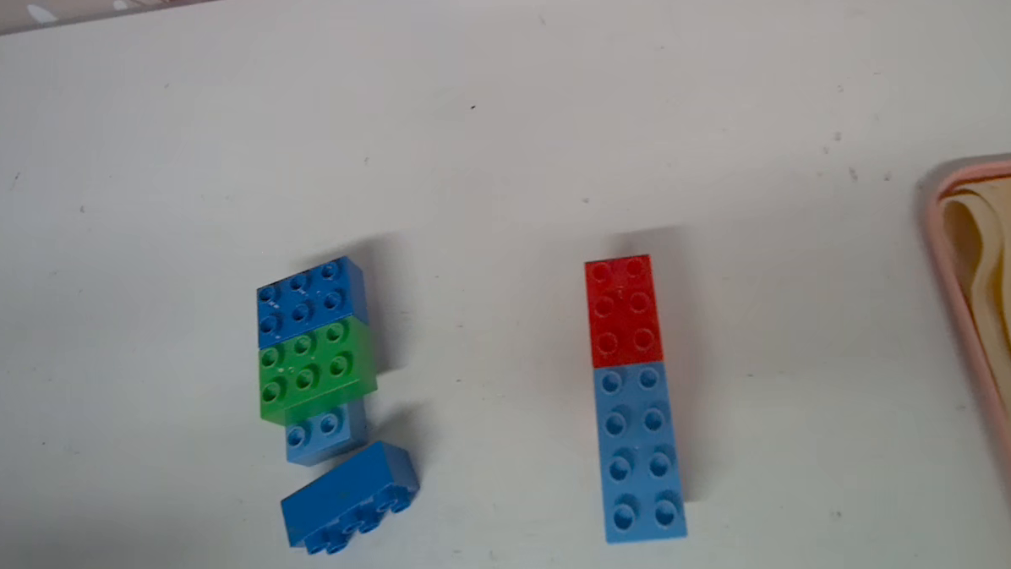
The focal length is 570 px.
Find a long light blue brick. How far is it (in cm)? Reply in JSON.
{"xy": [644, 455], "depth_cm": 23.0}
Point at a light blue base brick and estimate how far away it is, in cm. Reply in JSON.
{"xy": [322, 430], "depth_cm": 26.7}
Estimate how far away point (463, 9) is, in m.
0.42
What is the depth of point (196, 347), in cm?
32.3
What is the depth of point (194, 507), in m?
0.28
